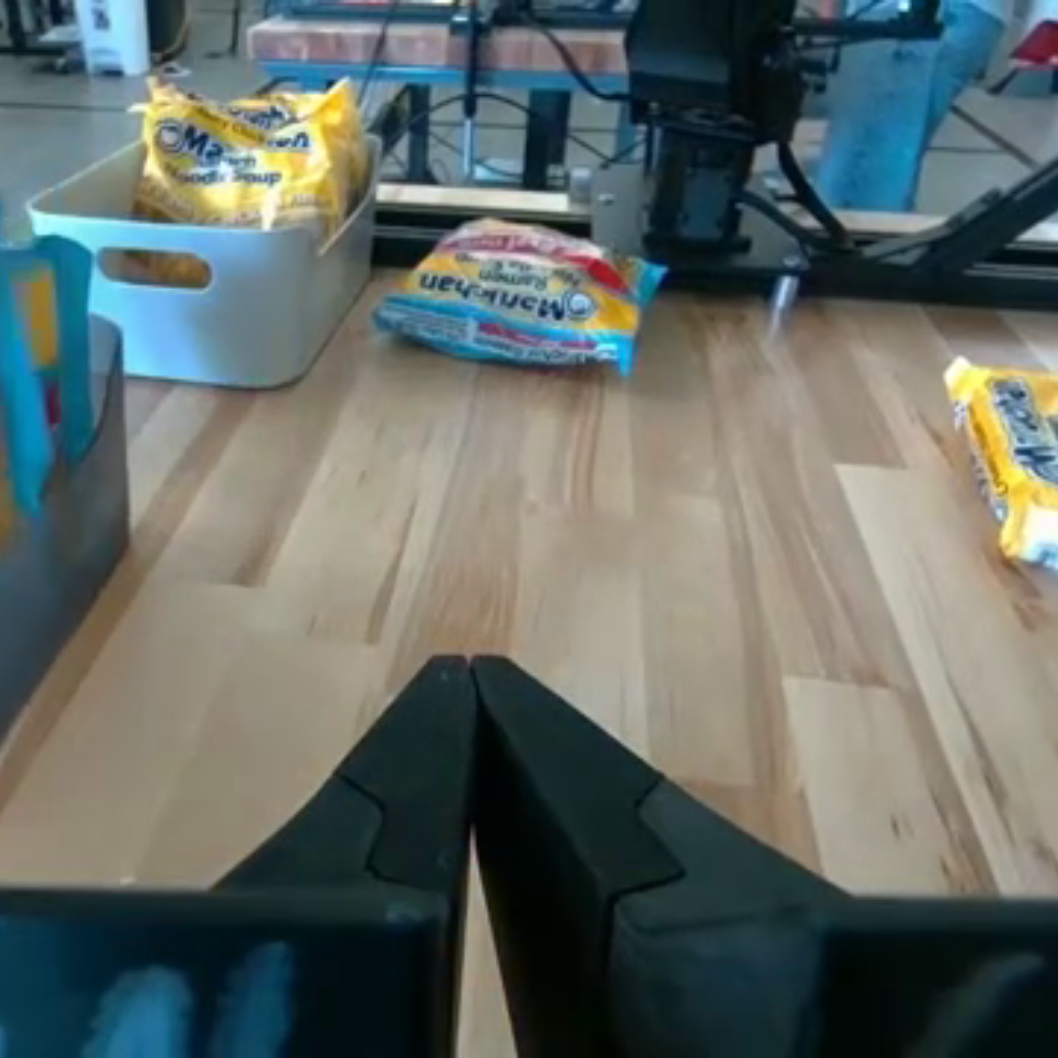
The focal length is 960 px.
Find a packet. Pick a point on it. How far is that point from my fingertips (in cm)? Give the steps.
Where the fingertips would meet: pixel (479, 703), depth ≈ 11.0 cm
Packet: pixel (518, 295), depth ≈ 48.5 cm
Ahead = object depth - fingertip depth = 48.5 - 11.0 = 37.5 cm
Right of the fingertips ≈ 5.5 cm
Down from the fingertips ≈ -14.2 cm
Total distance = √(ahead² + right² + down²) = √(37.5² + 5.5² + (-14.2)²) = 40.5 cm
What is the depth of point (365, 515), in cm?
38.5
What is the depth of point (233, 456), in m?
0.422
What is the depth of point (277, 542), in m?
0.370
